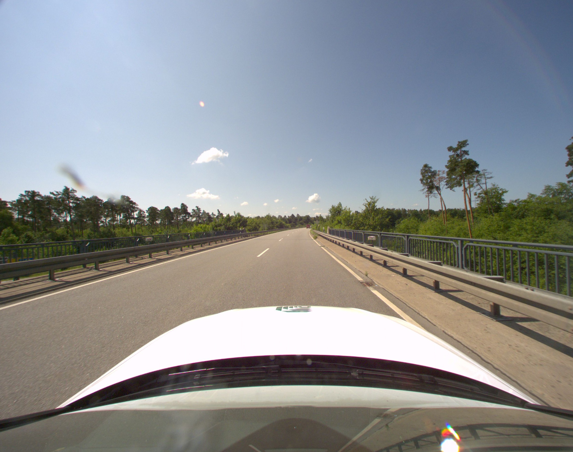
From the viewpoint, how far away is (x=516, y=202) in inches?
2462

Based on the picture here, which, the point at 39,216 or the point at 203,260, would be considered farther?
the point at 39,216

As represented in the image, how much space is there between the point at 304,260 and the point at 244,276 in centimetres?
353

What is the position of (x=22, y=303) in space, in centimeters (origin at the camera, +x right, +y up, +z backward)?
(-544, -158, -436)

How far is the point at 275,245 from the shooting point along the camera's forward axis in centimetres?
1691

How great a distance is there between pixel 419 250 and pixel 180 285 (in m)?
7.07

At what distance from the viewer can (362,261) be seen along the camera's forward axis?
8457 millimetres

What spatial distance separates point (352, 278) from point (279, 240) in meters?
17.1

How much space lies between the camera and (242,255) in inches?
442

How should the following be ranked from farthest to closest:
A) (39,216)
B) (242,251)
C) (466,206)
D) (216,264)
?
(39,216)
(466,206)
(242,251)
(216,264)

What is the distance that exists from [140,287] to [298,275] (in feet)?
13.7

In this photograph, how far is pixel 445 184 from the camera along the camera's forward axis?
60.9 meters

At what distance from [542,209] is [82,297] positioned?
2901 inches

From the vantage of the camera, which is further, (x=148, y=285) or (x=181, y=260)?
(x=181, y=260)

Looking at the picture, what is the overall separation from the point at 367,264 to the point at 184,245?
9919 mm

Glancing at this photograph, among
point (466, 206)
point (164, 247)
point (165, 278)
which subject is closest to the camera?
point (165, 278)

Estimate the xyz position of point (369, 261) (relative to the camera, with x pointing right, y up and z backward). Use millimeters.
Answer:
(3088, -1406, -8341)

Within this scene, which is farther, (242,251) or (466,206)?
(466,206)

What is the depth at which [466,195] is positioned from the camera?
128 ft

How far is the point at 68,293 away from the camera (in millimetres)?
4992

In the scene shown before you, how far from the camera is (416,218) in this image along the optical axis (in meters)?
58.2

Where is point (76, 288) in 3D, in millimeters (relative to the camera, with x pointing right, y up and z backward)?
(-5344, -1574, -5346)

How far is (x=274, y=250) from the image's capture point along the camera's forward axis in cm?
1371
